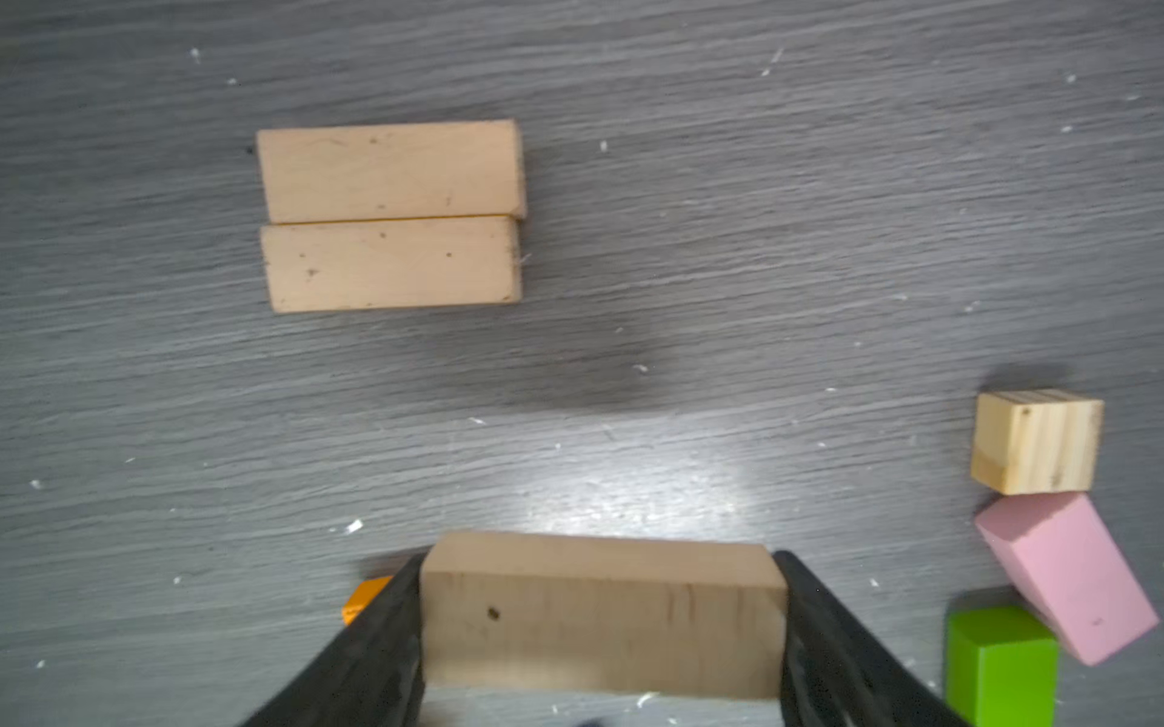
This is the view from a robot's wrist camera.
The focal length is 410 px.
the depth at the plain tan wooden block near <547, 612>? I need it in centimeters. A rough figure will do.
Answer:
Approx. 7 cm
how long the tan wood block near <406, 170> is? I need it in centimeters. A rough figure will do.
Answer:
Approx. 8 cm
